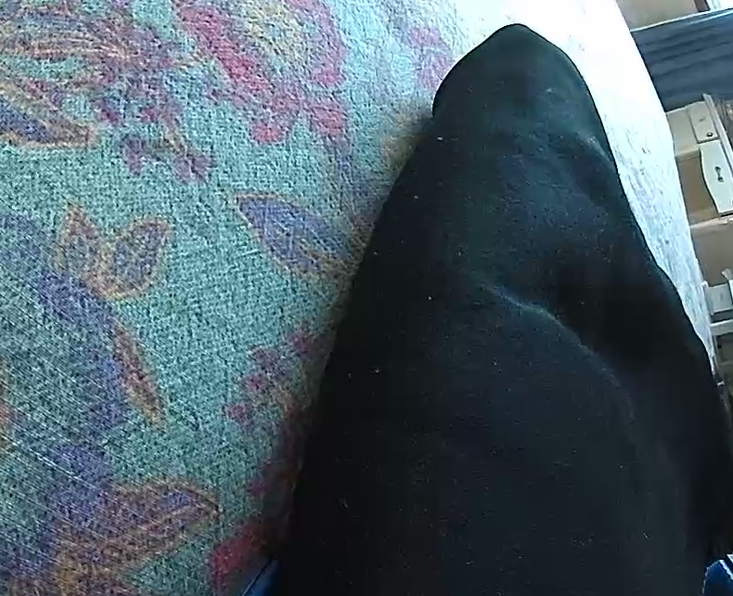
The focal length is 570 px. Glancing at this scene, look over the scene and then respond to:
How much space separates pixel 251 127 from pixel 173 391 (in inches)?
2.34

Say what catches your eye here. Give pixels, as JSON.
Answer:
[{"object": "floral bedspread", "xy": [15, 233]}]

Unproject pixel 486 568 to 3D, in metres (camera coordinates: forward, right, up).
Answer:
(0.084, 0.019, -0.044)

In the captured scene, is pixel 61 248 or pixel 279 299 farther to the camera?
pixel 279 299

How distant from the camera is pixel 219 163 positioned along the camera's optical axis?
4.20 inches

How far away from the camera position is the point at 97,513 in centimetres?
6.9

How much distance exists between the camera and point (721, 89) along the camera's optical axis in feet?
8.81

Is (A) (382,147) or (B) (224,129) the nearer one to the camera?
(B) (224,129)

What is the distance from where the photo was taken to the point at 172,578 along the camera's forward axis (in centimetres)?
7.5

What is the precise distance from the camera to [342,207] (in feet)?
0.45

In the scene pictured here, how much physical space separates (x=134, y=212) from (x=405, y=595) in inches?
2.94

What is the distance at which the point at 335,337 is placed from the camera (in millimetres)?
121

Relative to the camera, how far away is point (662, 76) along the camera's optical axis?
2.75 m

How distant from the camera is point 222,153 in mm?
108

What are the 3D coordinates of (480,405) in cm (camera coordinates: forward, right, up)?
(9.7, 2.0, -1.9)

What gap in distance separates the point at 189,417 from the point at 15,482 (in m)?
0.03

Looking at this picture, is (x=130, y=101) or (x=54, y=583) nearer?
(x=54, y=583)

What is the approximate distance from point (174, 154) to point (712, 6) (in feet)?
11.63
